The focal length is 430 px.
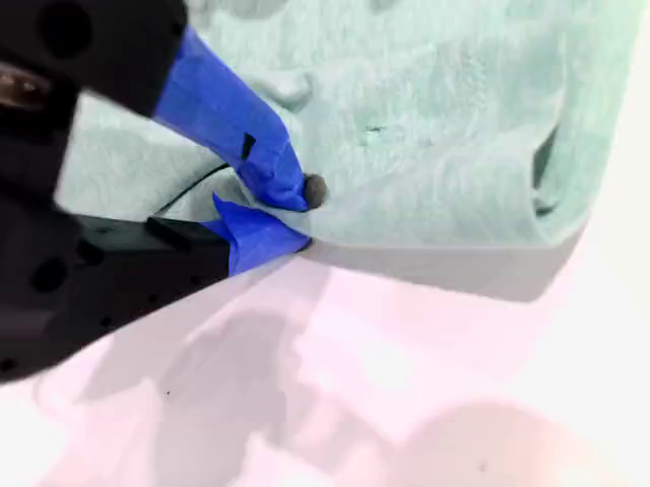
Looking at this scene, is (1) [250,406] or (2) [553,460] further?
(1) [250,406]

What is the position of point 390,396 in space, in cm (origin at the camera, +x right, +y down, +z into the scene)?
(1.2, 5.1, 12.7)

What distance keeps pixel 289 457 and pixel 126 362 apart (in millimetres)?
79

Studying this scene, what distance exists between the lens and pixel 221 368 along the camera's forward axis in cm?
15.3

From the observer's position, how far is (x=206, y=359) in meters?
0.156

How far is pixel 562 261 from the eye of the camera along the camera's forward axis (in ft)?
0.385

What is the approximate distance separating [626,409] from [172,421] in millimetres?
138

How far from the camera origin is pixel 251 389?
14.6 cm

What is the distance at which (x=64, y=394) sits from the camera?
0.588ft

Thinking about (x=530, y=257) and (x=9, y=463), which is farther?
(x=9, y=463)

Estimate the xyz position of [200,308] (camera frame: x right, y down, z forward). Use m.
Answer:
(-0.054, 0.030, 0.162)

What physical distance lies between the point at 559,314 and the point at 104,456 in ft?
0.542

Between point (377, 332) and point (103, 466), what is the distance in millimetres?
118

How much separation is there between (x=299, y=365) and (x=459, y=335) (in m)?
0.053

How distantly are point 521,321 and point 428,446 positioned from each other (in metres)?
0.045

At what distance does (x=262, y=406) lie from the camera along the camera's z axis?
143mm

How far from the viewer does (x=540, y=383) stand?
0.113m

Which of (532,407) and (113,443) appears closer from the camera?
(532,407)

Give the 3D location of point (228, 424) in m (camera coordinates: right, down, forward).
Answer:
(-0.039, 0.069, 0.146)

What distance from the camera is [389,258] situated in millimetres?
137

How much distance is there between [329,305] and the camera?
5.57 inches
